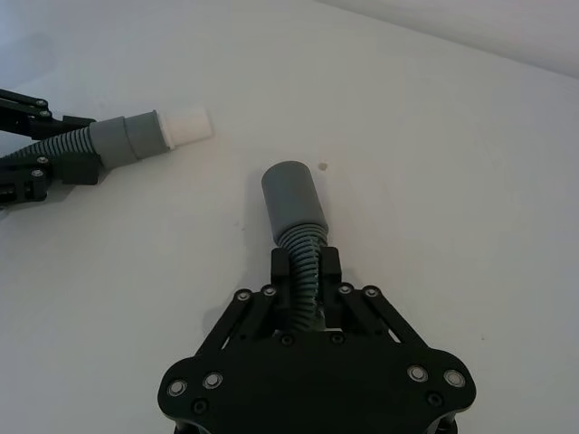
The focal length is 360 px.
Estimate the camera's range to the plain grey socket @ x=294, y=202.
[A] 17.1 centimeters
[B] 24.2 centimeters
A
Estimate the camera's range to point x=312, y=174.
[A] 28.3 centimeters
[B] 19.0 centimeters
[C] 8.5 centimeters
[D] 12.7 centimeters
B
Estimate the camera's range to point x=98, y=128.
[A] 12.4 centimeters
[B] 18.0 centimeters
B
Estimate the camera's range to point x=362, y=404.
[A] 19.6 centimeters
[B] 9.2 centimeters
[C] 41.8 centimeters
B
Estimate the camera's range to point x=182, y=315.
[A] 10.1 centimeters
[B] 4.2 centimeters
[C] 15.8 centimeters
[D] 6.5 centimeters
C
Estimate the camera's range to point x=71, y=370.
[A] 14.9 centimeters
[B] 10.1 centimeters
A
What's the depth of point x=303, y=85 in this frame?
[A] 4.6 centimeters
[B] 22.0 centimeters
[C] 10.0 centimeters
B
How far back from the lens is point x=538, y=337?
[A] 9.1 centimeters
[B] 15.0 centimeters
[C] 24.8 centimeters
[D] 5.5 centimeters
B
